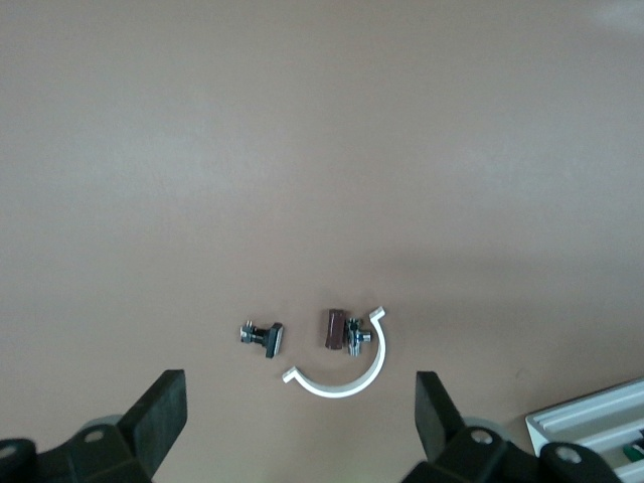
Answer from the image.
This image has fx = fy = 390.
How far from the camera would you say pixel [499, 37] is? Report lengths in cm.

Somewhere near 60.5 centimeters.

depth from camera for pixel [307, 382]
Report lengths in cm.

Depth: 63.9 centimeters.

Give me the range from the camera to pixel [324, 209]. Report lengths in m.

It's roughly 0.623 meters from the lens.

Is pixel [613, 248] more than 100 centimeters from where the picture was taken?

no

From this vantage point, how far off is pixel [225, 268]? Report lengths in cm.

Depth: 62.7 centimeters.

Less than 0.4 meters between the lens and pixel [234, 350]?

no

